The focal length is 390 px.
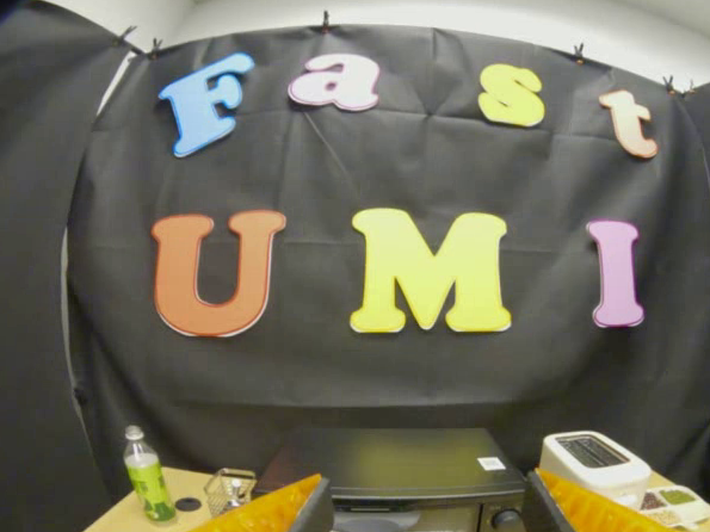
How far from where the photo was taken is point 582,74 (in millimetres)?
951

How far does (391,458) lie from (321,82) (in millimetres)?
986

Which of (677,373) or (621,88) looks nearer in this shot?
(677,373)

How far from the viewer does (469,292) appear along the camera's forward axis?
798mm

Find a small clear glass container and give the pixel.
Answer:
[228,488]

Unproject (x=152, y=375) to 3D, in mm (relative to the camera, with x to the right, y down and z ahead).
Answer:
(-464, 247, 759)

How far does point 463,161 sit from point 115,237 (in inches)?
33.65

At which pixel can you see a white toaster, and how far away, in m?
(596, 463), 0.403 m

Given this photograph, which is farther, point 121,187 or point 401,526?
point 121,187

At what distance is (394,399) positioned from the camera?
0.738 metres

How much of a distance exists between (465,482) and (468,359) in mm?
414

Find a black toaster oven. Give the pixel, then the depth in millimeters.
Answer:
(408, 503), 334 millimeters

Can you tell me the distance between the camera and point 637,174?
0.852 meters

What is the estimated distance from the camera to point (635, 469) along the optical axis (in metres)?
0.356

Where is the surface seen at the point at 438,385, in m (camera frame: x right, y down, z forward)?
(0.166, 0.276, 0.741)

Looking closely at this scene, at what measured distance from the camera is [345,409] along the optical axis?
734mm

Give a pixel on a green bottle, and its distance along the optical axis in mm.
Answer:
[147,476], 469 mm

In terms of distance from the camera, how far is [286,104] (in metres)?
0.925

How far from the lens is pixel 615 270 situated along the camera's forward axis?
2.567 ft

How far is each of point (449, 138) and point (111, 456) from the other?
4.013ft
